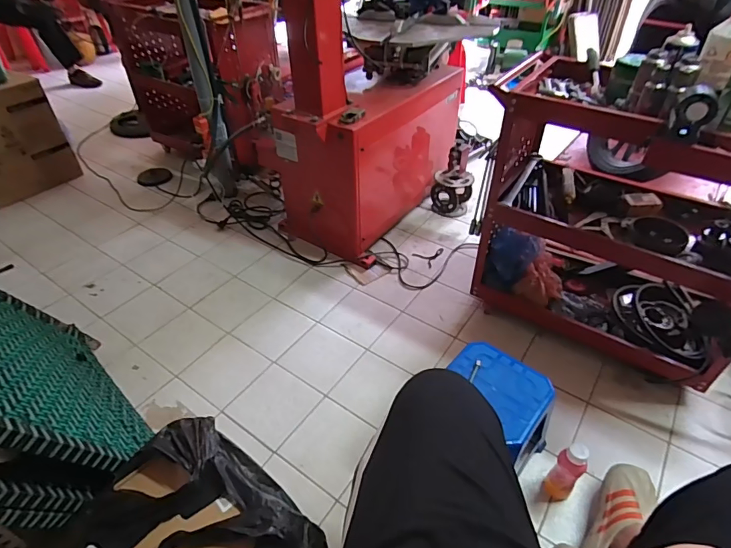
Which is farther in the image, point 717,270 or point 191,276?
point 191,276

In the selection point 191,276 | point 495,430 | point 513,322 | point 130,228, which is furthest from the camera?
point 130,228

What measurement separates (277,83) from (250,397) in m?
1.663

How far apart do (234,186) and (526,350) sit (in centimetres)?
161.2

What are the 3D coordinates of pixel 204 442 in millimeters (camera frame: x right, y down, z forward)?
(-293, 306, 789)

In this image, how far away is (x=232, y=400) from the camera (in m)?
1.244

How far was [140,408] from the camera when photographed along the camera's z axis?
1.200m

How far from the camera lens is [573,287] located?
147.7cm

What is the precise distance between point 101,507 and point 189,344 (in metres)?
0.714

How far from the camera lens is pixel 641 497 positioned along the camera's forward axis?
0.905 meters

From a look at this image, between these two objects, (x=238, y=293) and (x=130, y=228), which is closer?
(x=238, y=293)

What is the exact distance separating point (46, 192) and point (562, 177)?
253.9cm

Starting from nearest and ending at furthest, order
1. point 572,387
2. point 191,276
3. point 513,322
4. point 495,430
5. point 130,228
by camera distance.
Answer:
point 495,430 < point 572,387 < point 513,322 < point 191,276 < point 130,228

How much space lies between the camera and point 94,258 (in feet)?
6.001

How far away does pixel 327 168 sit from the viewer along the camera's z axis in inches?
60.28

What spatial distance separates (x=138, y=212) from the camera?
2115 millimetres

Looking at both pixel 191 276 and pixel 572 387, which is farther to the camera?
pixel 191 276

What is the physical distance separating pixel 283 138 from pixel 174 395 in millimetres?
950

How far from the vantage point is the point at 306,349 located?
1.368 meters

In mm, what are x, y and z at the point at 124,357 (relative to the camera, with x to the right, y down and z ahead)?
(-754, 263, 1359)

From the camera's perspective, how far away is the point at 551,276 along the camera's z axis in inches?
54.62

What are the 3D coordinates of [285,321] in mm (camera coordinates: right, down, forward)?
(-272, 160, 1472)

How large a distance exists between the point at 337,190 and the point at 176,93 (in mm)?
1566
